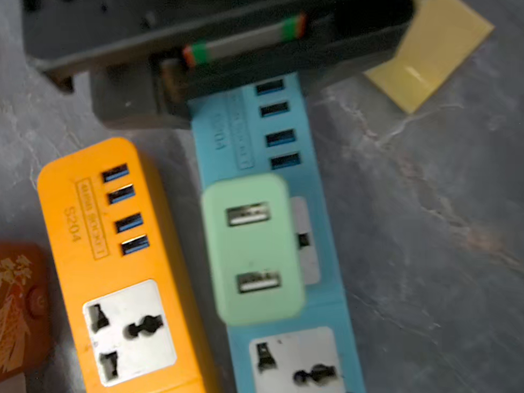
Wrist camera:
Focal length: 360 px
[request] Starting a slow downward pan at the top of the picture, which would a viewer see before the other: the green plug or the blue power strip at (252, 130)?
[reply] The blue power strip
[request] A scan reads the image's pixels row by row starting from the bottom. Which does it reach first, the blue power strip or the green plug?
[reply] The green plug
